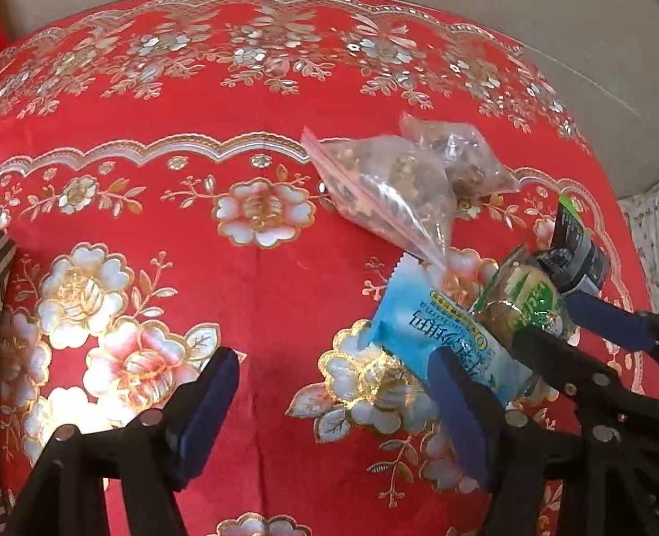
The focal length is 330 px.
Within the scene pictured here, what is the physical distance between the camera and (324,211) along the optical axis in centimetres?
16.9

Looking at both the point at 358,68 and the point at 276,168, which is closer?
the point at 276,168

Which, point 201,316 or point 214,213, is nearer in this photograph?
point 201,316

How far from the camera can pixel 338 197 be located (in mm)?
157

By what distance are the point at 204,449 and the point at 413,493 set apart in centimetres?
10.0

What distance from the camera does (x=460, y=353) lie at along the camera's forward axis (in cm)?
12.4

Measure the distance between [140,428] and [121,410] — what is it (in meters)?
0.067

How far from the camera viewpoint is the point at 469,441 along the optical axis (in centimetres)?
7.4

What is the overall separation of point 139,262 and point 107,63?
21.9 centimetres

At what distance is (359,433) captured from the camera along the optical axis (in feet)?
0.420

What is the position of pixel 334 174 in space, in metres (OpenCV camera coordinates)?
(0.002, -0.045, 0.152)

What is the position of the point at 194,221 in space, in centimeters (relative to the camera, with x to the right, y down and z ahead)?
(-6.9, -2.4, 15.5)

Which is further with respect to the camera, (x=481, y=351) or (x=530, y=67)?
(x=530, y=67)

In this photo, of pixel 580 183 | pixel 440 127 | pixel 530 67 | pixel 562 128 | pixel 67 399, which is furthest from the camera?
pixel 530 67

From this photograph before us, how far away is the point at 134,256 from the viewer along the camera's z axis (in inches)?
5.60

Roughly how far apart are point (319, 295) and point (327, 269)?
0.045 feet

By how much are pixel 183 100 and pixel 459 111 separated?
0.689ft

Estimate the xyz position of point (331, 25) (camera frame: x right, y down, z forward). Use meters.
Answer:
(0.002, -0.240, 0.257)

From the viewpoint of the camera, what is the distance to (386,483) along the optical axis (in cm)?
12.0

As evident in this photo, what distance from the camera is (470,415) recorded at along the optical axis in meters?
0.077

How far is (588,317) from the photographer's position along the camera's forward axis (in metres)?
0.131

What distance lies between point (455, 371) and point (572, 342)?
130 millimetres

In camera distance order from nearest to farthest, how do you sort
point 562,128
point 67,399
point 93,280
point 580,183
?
1. point 67,399
2. point 93,280
3. point 580,183
4. point 562,128
